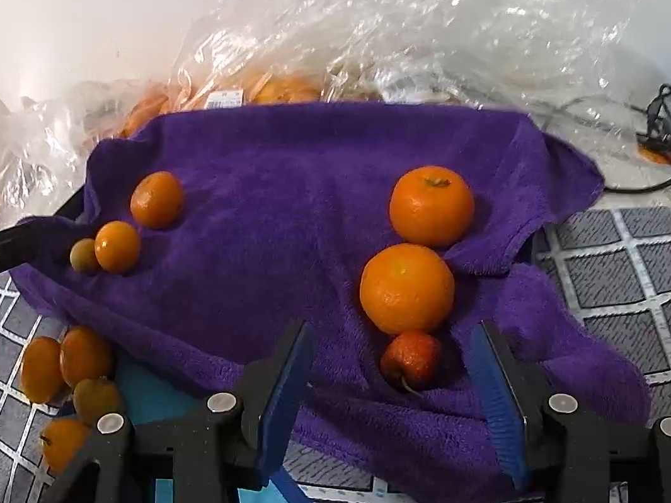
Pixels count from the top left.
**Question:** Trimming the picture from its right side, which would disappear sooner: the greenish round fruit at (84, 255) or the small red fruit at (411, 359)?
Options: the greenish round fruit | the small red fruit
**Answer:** the small red fruit

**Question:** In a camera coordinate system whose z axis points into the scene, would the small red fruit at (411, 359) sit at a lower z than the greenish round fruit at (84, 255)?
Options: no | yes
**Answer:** yes

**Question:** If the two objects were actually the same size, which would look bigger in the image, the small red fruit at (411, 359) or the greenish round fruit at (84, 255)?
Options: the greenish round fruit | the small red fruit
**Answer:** the small red fruit

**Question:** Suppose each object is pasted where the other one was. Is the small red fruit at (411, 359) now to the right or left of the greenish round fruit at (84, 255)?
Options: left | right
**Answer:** left

